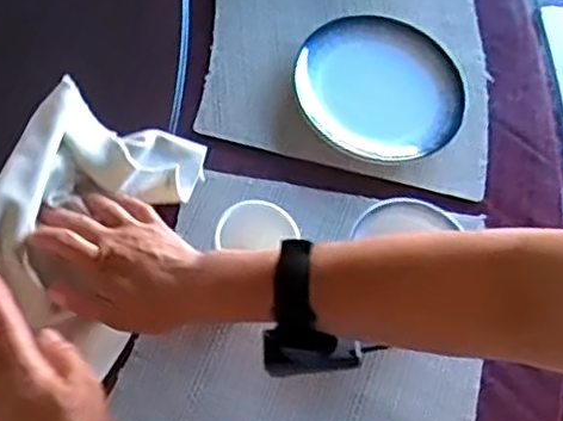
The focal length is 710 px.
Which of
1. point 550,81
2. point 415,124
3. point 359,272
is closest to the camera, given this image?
point 359,272

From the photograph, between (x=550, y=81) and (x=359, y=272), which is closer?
(x=359, y=272)

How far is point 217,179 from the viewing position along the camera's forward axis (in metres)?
0.70

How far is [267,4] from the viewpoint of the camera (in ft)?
2.62

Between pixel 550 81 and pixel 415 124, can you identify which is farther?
pixel 550 81

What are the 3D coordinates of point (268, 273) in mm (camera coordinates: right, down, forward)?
(-10, 44, 502)

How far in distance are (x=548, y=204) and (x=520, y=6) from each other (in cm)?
24.6

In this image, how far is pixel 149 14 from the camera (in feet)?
2.76

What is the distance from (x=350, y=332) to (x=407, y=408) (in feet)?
0.60

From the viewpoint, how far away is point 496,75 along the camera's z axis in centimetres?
82.5

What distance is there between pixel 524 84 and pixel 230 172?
13.96 inches

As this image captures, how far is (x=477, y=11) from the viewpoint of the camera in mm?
852

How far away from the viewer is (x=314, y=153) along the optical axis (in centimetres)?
73.0

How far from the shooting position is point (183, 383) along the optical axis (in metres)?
0.61

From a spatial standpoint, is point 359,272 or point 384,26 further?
point 384,26

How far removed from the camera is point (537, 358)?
0.45 meters

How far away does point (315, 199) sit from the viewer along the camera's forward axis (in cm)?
71.0

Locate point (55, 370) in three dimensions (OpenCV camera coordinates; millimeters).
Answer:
(-161, 114, 490)

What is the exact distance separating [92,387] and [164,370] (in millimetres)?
133

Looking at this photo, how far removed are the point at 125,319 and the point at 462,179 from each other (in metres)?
0.39

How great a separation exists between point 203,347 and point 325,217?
0.18 m

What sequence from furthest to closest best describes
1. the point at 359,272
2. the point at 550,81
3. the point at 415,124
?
the point at 550,81 > the point at 415,124 > the point at 359,272

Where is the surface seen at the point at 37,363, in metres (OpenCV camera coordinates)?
(-0.173, 0.108, 0.484)
